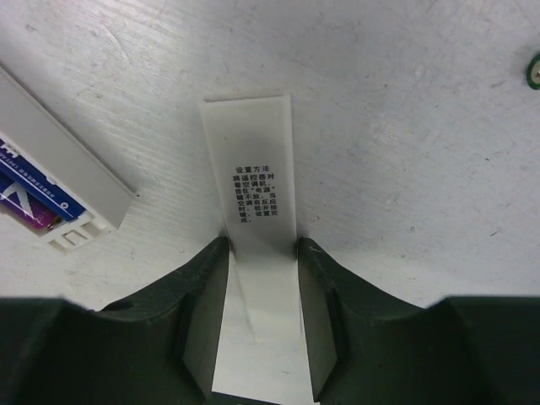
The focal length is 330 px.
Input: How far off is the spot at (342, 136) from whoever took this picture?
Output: 11.4 cm.
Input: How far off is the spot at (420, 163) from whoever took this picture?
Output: 12.1 cm.
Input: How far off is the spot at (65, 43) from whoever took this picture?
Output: 9.4 cm.
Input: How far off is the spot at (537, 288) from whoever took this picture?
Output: 17.2 cm.
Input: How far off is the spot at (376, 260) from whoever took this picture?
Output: 15.6 cm.
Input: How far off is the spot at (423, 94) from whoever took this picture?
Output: 10.4 cm.
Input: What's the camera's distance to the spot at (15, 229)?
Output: 14.2 cm.
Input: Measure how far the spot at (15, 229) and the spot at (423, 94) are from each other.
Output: 16.9 cm.
